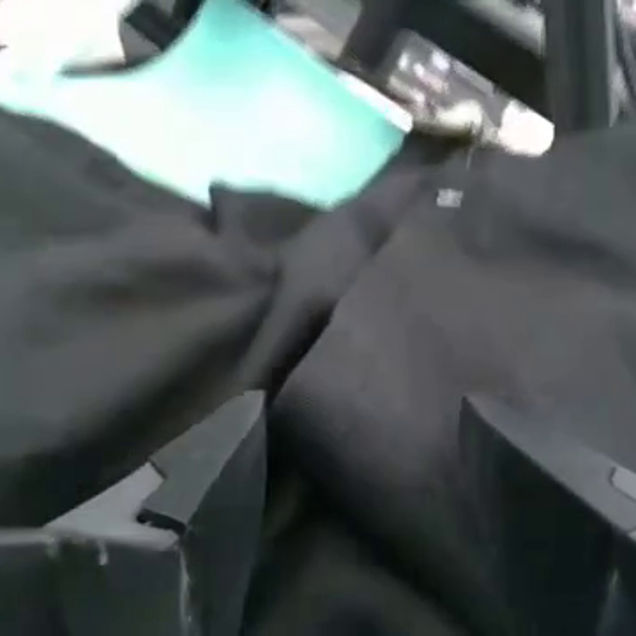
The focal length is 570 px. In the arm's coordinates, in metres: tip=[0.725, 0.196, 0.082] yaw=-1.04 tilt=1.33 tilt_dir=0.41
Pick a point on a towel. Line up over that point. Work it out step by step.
Towel: pixel (336, 336)
Going straight down, the gripper lands at: (320, 476)
Error right in the image ≈ -0.003 m
Error up in the image ≈ 0.029 m
Image right, in the arm's axes = (cos(yaw), sin(yaw)) = (cos(-1.04), sin(-1.04)) = (0.506, -0.862)
Image up, in the arm's axes = (-sin(yaw), cos(yaw)) = (0.862, 0.506)
Move = error right · image right + error up · image up = -0.003 · (0.506, -0.862) + 0.029 · (0.862, 0.506) = (0.023, 0.017) m
New position = tip + move = (0.725, 0.196) + (0.023, 0.017) = (0.748, 0.213) m
Distance to move = √(0.023² + 0.017²) = 0.029 m
Lined up before the move (within 0.02 m)? 0.029 ≥ 0.02, so no
